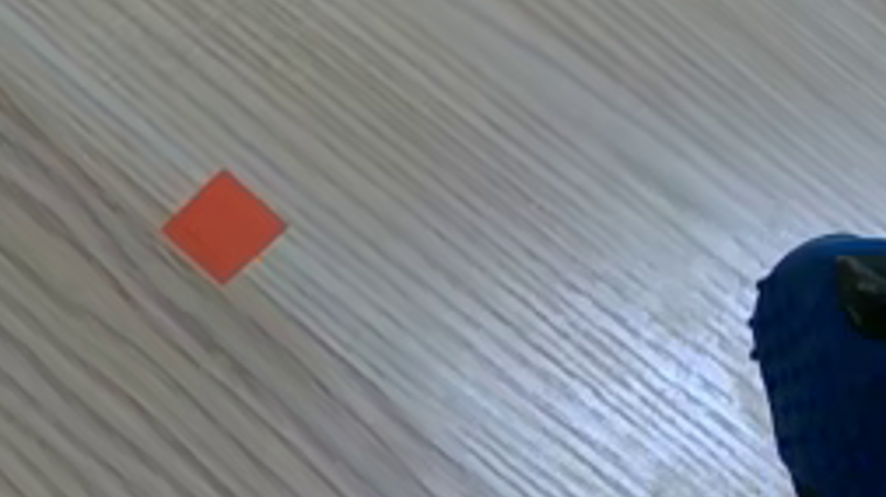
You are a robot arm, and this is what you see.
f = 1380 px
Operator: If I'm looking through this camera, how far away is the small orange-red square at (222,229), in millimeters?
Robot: 303 mm
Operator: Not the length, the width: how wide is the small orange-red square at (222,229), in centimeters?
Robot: 2.0 cm
